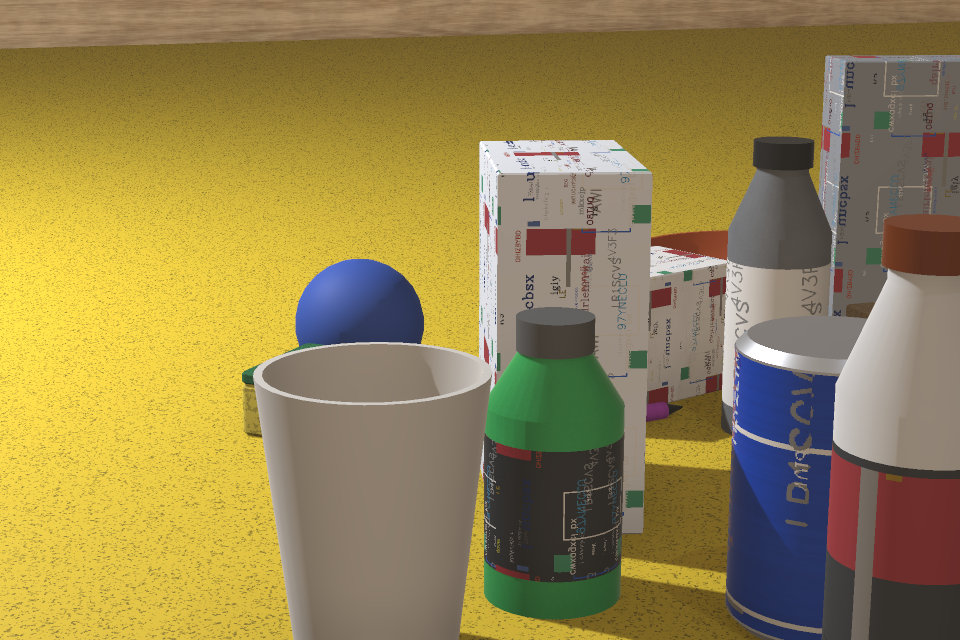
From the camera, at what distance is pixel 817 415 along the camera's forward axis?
579 millimetres

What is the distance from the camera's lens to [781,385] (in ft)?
1.917

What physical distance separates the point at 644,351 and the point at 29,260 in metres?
0.724

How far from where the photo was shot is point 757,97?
8.125 feet

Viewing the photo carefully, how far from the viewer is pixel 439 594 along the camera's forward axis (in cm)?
57.3

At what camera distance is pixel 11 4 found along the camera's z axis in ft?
10.975

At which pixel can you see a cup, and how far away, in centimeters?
[374,484], 54.8 centimeters

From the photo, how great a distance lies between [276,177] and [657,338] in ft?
2.870

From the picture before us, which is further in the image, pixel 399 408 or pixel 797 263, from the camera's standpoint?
pixel 797 263

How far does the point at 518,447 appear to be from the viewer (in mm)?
621

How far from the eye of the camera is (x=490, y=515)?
0.639 metres

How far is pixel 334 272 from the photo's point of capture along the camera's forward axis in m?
0.920

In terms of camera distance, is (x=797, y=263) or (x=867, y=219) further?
(x=867, y=219)

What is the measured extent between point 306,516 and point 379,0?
3.200m

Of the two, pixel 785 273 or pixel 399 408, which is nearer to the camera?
pixel 399 408

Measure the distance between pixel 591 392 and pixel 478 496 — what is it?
16.0 centimetres

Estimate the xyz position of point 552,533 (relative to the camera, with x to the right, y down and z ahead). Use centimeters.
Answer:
(2.7, 8.0, 62.4)

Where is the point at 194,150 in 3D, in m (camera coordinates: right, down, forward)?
(-0.324, -0.193, 1.900)
